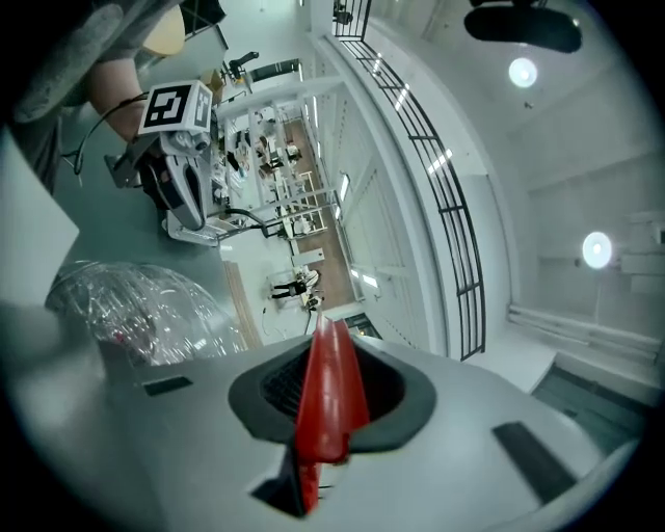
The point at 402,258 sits 2.68 m from the camera.
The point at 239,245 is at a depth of 2.89 m.
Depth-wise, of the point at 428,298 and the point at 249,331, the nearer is the point at 428,298.
